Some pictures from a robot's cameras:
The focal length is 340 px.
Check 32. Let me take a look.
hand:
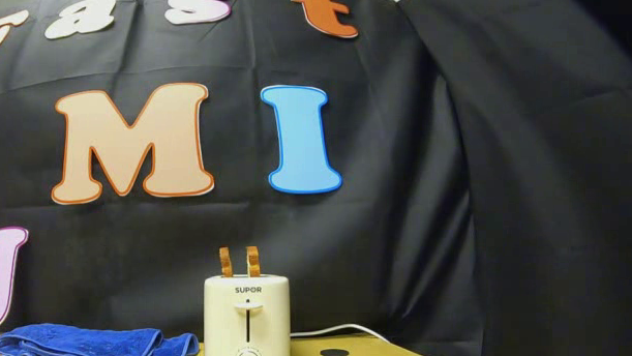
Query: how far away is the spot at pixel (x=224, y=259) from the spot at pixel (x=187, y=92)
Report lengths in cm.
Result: 50.9
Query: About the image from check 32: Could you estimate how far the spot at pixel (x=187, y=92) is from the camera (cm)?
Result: 77.8
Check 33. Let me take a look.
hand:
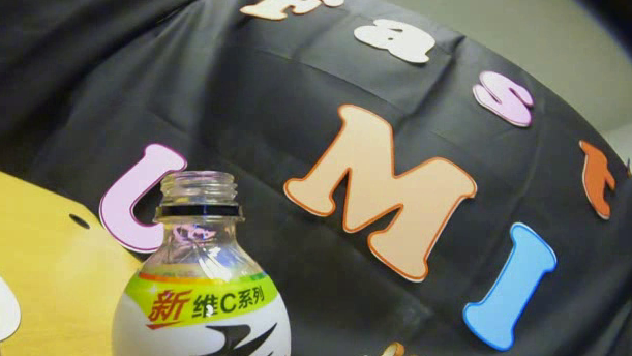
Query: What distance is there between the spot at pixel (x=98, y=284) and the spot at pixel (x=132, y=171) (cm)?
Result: 49.9
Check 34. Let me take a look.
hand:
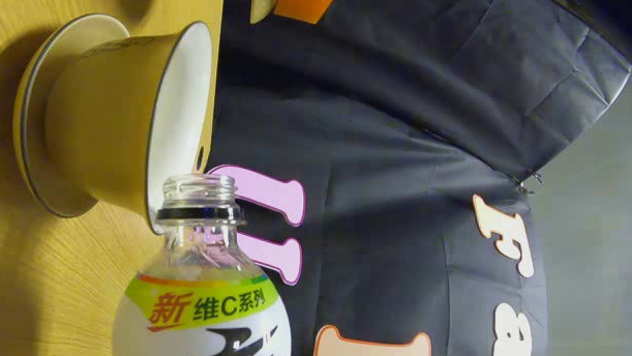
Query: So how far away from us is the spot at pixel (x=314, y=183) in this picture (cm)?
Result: 98.2
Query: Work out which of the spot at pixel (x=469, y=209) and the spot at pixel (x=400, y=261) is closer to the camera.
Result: spot at pixel (x=400, y=261)
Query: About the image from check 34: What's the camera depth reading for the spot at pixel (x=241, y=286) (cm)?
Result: 8.5
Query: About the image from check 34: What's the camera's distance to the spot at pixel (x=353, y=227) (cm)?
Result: 92.6
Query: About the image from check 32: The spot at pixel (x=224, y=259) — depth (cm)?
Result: 51.7
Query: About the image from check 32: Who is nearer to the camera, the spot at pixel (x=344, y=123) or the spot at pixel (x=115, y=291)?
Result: spot at pixel (x=115, y=291)
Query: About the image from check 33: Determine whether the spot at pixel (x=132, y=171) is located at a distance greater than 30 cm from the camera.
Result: yes
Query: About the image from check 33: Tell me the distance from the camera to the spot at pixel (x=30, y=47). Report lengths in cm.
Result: 61.8
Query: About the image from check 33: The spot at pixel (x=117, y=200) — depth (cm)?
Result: 75.7
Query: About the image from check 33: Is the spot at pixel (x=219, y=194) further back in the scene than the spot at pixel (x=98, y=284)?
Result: no
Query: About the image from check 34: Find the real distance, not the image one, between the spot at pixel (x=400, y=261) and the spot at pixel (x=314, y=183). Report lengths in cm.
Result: 34.8
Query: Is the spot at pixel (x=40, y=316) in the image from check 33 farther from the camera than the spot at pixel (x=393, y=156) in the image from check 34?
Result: no
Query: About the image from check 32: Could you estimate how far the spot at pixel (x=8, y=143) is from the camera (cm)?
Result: 60.3
